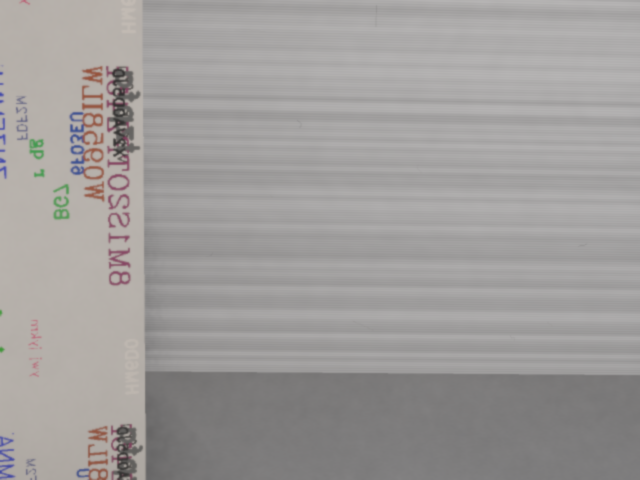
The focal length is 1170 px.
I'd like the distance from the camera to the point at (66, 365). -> 6.7 inches
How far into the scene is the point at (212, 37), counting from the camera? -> 10.1 inches
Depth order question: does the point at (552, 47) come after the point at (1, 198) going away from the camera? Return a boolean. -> True
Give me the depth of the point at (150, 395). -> 9.9 inches
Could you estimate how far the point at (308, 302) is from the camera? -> 10.5 inches
